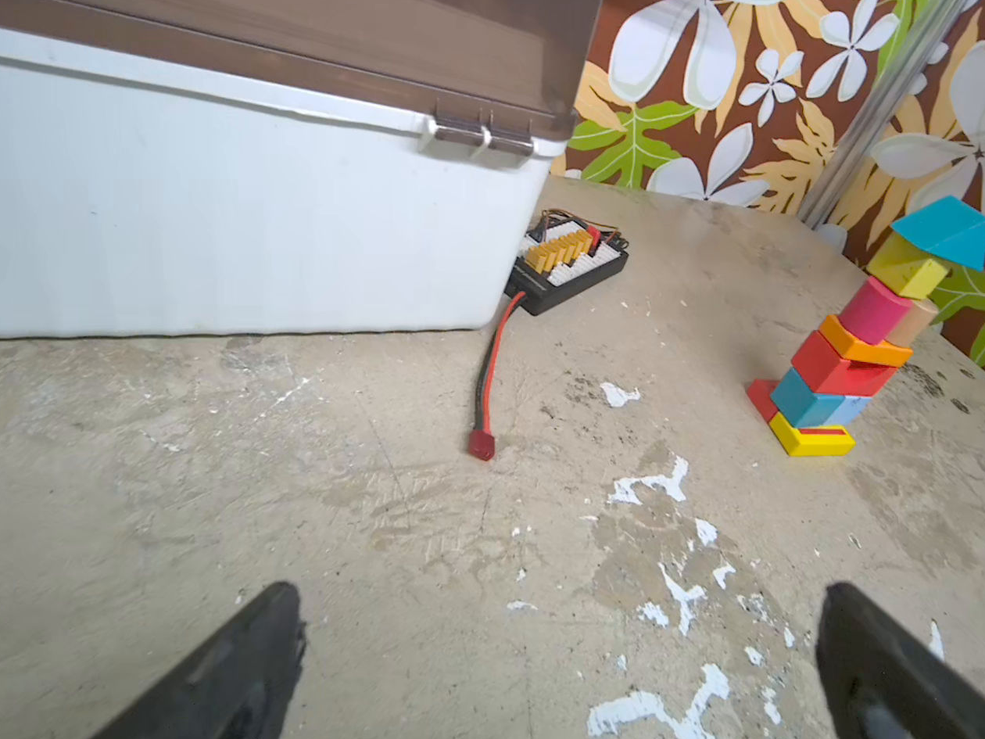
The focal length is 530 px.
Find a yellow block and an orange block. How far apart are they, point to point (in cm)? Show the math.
Yellow block: at (900, 266), depth ≈ 32.1 cm
Orange block: at (857, 350), depth ≈ 33.8 cm
Gap across the image ≈ 5.2 cm
Depth gap = 33.8 − 32.1 = 1.7 cm
Straight-line distance = √(gap across the image² + depth gap²) = √(5.2² + 1.7²) = 5.5 cm
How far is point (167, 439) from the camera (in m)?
0.229
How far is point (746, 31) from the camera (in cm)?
65.0
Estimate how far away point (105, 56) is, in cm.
17.8
